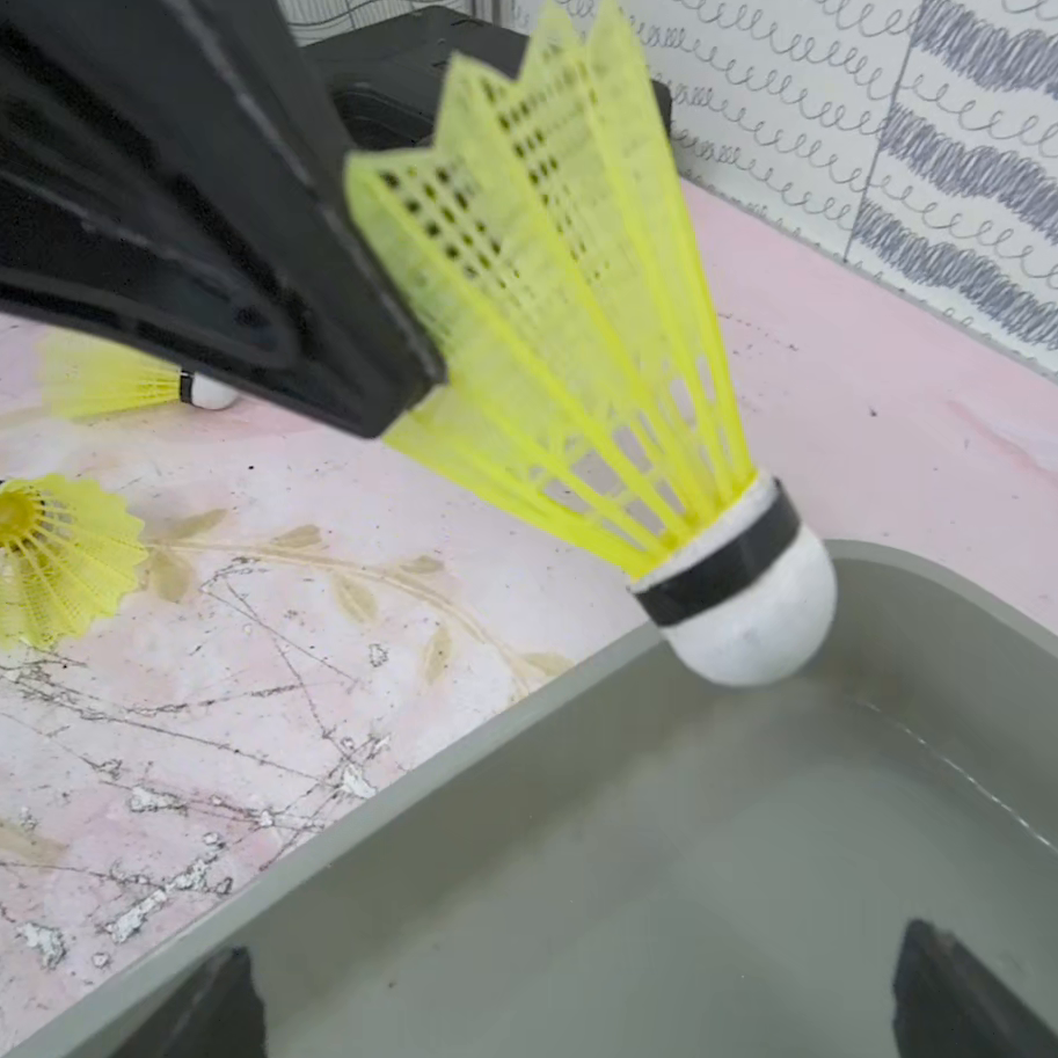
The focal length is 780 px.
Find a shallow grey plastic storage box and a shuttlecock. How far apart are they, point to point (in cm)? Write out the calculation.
Shallow grey plastic storage box: pixel (573, 958), depth ≈ 23.5 cm
Shuttlecock: pixel (526, 225), depth ≈ 8.4 cm
Difference in the image plane ≈ 15.0 cm
Depth difference = 23.5 − 8.4 = 15.1 cm
Total distance = √(difference in the image plane² + depth difference²) = √(15.0² + 15.1²) = 21.3 cm
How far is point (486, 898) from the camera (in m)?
0.240
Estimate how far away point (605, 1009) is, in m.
0.226
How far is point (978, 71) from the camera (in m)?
0.435
